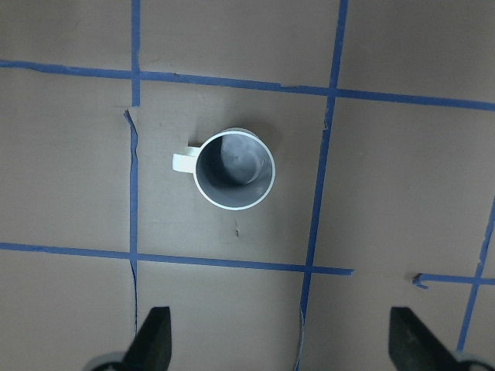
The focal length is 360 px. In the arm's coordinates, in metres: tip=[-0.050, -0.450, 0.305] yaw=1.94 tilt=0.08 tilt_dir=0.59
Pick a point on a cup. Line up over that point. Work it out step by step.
Cup: pixel (233, 166)
Spot straight below the gripper: (259, 203)
Error right in the image ≈ -0.029 m
Error up in the image ≈ 0.027 m
Image right, in the arm's axes = (cos(yaw), sin(yaw)) = (cos(1.94), sin(1.94)) = (-0.361, 0.933)
Image up, in the arm's axes = (-sin(yaw), cos(yaw)) = (-0.933, -0.361)
Move = error right · image right + error up · image up = -0.029 · (-0.361, 0.933) + 0.027 · (-0.933, -0.361) = (-0.015, -0.037) m
Goal = tip + move = (-0.050, -0.450) + (-0.015, -0.037) = (-0.065, -0.487) m
Distance to move = √((-0.015)² + (-0.037)²) = 0.040 m
Lined up before moving (within 0.02 m)? 0.040 ≥ 0.02, so no
